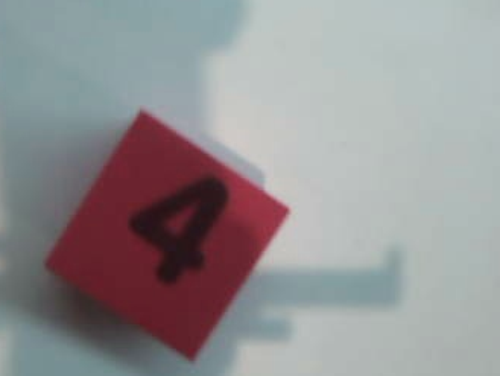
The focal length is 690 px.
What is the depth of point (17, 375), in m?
0.24
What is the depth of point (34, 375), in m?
0.24
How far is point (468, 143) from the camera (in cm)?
24.1
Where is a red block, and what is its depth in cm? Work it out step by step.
Position in the image: (170, 230)
Endpoints: (118, 313), (215, 160)
Size in pixels = √((215 - 118)² + (313 - 160)²) = 181 px
True size ≈ 5.0 cm
Distance = focal length × true size / size in pixels = 690 × 5.0 / 181 = 19.1 cm
